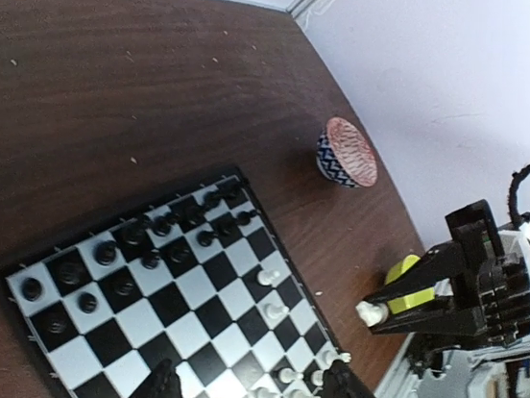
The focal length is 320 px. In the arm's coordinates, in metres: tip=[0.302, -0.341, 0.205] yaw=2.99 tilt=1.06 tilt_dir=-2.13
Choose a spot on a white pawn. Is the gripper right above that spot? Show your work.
White pawn: at (286, 376)
Spot straight below the gripper: (121, 363)
Error right in the picture: about 0.167 m
Error up in the picture: about -0.005 m
Picture right, in the arm's axes = (cos(yaw), sin(yaw)) = (cos(2.99), sin(2.99)) = (-0.989, 0.151)
Picture up, in the arm's axes = (-sin(yaw), cos(yaw)) = (-0.151, -0.989)
Move = error right * picture right + error up * picture up = 0.167 * (-0.989, 0.151) + (-0.005) * (-0.151, -0.989) = (-0.164, 0.030) m
New position = tip + move = (0.302, -0.341) + (-0.164, 0.030) = (0.138, -0.311) m
Length of the move = sqrt((-0.164)^2 + 0.030^2) = 0.167 m
Lined up (within 0.02 m)? 0.167 >= 0.02, so no
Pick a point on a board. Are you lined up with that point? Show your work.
Board: at (111, 311)
Spot straight below the gripper: (121, 363)
Error right in the picture: about -0.012 m
Error up in the picture: about 0.041 m
Picture right, in the arm's axes = (cos(yaw), sin(yaw)) = (cos(2.99), sin(2.99)) = (-0.989, 0.151)
Picture up, in the arm's axes = (-sin(yaw), cos(yaw)) = (-0.151, -0.989)
Move = error right * picture right + error up * picture up = -0.012 * (-0.989, 0.151) + 0.041 * (-0.151, -0.989) = (0.006, -0.042) m
New position = tip + move = (0.302, -0.341) + (0.006, -0.042) = (0.308, -0.383) m
Length of the move = sqrt(0.006^2 + (-0.042)^2) = 0.042 m
Lined up (within 0.02 m)? 0.042 >= 0.02, so no
